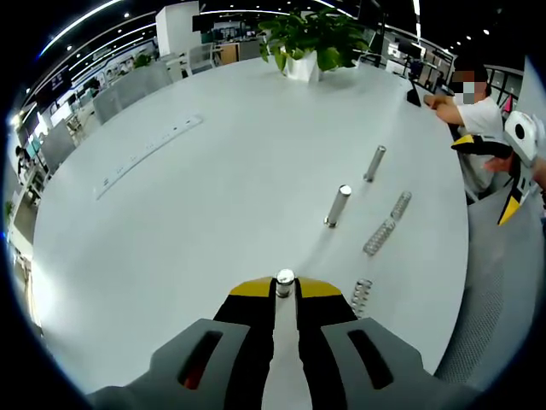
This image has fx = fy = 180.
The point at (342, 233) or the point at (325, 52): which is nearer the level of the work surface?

The point at (342, 233).

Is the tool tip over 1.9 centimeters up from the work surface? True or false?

True.

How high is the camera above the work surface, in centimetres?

17.3 centimeters.

